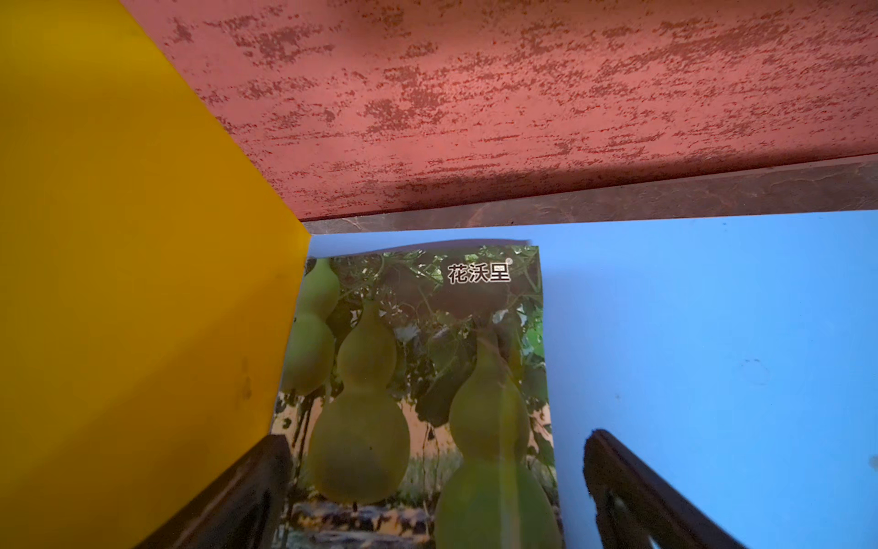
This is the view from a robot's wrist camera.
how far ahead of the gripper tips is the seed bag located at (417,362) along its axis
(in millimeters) Around 34 mm forward.
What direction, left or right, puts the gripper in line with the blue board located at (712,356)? Right, as far as I can tell.
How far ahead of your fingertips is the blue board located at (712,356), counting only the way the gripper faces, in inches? Roughly 1.1 in.
